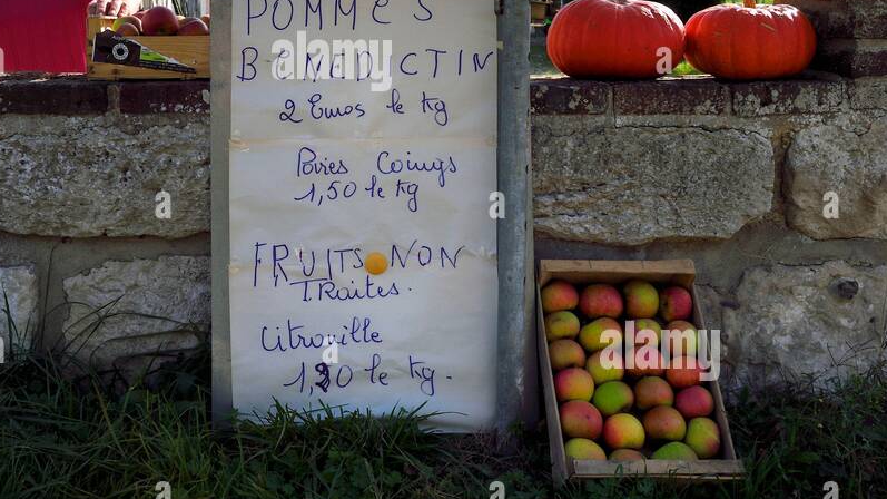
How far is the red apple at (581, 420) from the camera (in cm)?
217.4
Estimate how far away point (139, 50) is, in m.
2.367
